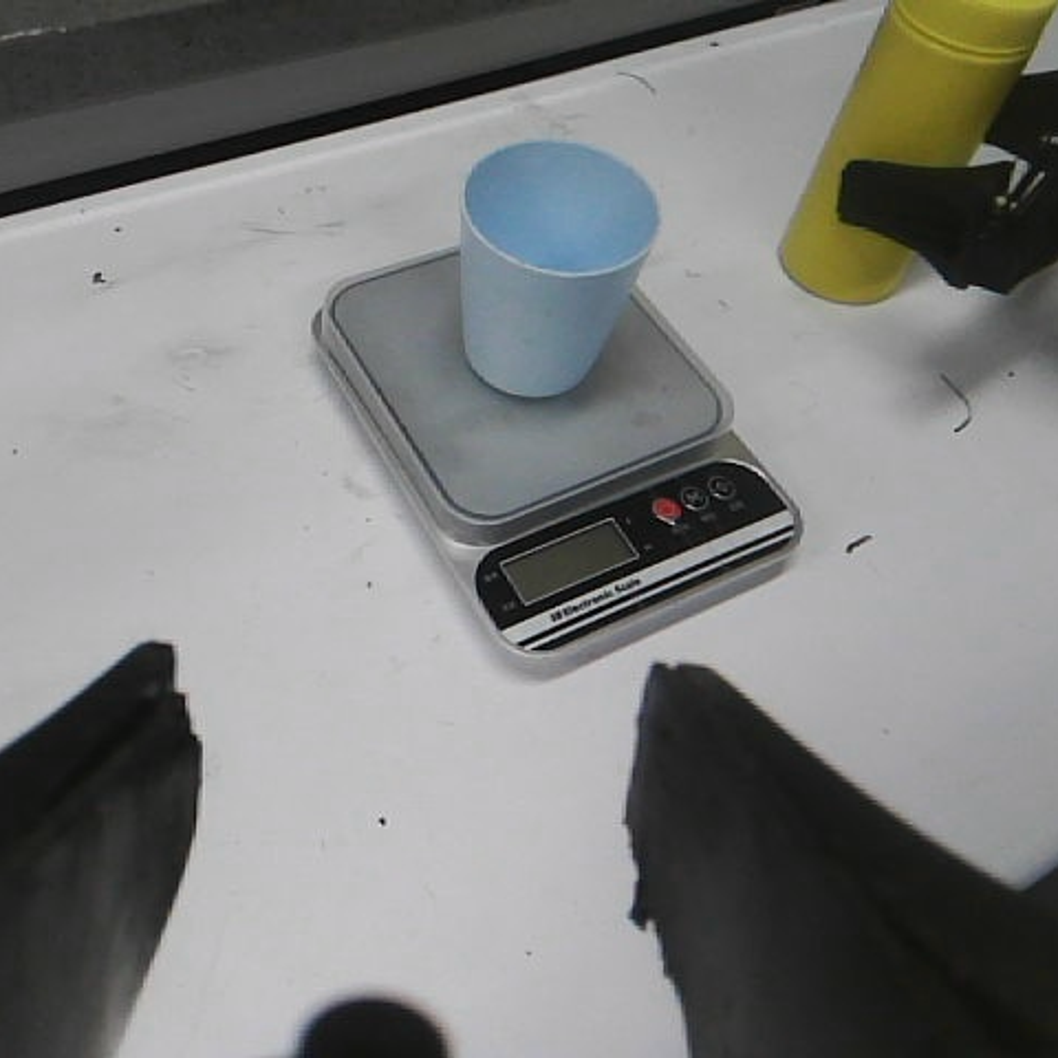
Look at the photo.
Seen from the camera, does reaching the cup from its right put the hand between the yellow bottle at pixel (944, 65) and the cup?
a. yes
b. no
a

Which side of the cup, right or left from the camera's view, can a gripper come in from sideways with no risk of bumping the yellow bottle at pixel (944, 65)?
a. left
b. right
a

